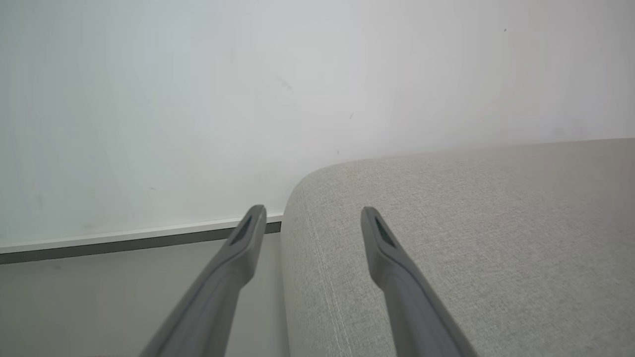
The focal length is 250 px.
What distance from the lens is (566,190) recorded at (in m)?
0.270

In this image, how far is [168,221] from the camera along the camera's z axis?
2.107ft

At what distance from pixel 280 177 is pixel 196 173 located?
203mm

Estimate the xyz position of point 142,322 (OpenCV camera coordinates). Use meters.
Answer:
(-0.363, 0.302, 0.491)

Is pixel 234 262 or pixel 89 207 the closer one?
pixel 234 262

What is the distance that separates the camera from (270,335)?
469 millimetres

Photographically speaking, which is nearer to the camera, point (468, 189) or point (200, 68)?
point (468, 189)

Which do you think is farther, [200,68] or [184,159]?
[184,159]

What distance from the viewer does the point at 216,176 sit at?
60.2 cm

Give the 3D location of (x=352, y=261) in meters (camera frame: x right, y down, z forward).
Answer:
(0.036, 0.080, 0.233)

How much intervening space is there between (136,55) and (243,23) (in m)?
0.210

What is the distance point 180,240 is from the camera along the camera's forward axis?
26.47 inches

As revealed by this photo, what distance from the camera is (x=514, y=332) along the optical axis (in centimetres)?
15.5

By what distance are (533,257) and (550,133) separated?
82.5cm

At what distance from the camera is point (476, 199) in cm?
27.1

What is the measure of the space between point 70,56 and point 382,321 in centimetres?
64.1

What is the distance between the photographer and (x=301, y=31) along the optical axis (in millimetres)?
474

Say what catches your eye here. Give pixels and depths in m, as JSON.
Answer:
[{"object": "seat", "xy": [471, 238], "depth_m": 0.224}]
